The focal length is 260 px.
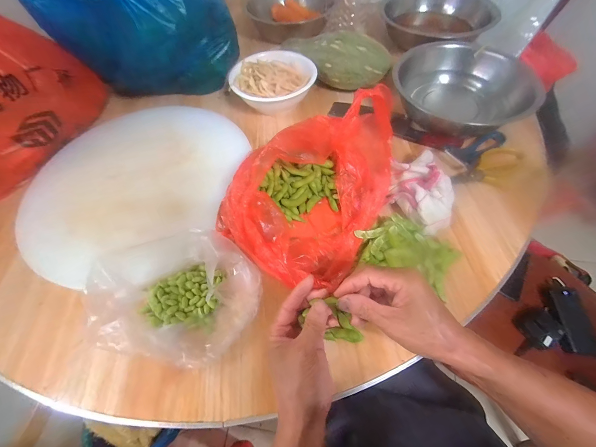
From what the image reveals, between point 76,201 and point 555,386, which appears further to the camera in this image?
point 76,201

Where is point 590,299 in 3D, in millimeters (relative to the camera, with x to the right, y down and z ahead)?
(733, 190, 645)

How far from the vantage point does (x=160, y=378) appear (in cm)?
34.7

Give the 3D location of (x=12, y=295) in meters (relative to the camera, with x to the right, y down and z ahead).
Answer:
(-0.450, 0.113, 0.405)

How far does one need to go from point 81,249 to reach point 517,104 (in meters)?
0.835

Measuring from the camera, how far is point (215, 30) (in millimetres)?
550

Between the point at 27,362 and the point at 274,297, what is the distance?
352mm

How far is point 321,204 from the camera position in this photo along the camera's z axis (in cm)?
46.6

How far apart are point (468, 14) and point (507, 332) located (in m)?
0.830

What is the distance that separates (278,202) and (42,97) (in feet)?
1.560

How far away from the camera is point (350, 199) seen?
441 mm

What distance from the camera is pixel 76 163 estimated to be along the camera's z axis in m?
0.489

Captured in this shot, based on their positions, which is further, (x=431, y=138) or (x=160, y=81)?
(x=160, y=81)

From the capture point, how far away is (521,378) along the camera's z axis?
25.4 cm

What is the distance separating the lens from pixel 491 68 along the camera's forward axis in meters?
0.545

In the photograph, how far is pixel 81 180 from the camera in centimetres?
47.1

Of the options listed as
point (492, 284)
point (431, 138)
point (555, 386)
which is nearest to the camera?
point (555, 386)

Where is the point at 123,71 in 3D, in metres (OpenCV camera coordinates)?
(-0.394, -0.343, 0.581)

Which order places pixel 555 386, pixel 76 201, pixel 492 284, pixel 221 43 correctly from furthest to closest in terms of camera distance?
pixel 221 43
pixel 76 201
pixel 492 284
pixel 555 386

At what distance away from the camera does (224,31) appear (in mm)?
571

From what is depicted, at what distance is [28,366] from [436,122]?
77.1 cm

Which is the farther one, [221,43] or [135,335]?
[221,43]

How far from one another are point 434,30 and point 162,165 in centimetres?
85.0
